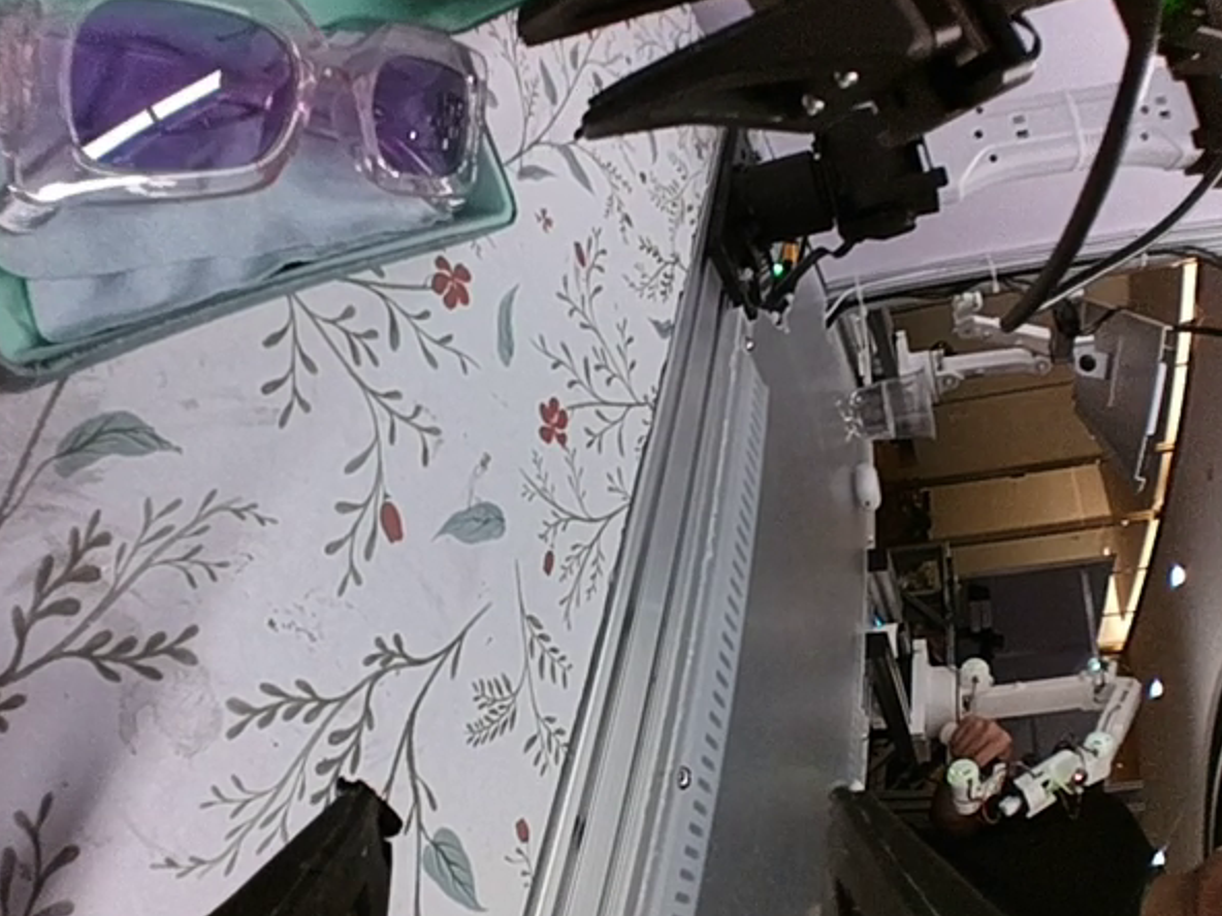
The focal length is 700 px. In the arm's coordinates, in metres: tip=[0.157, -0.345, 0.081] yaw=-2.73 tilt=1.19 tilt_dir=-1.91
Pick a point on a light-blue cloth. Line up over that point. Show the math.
Light-blue cloth: pixel (102, 267)
Where the gripper would land: (285, 770)
Gap right in the picture ≈ -0.061 m
Gap up in the picture ≈ 0.090 m
Picture right, in the arm's axes = (cos(yaw), sin(yaw)) = (cos(-2.73), sin(-2.73)) = (-0.916, -0.400)
Picture up, in the arm's axes = (-sin(yaw), cos(yaw)) = (0.400, -0.916)
Move = gap right * picture right + gap up * picture up = -0.061 * (-0.916, -0.400) + 0.090 * (0.400, -0.916) = (0.092, -0.058) m
Goal = tip + move = (0.157, -0.345) + (0.092, -0.058) = (0.249, -0.403) m
Length of the move = sqrt(0.092^2 + (-0.058)^2) = 0.109 m
Already lined up (within 0.02 m)? 0.109 >= 0.02, so no
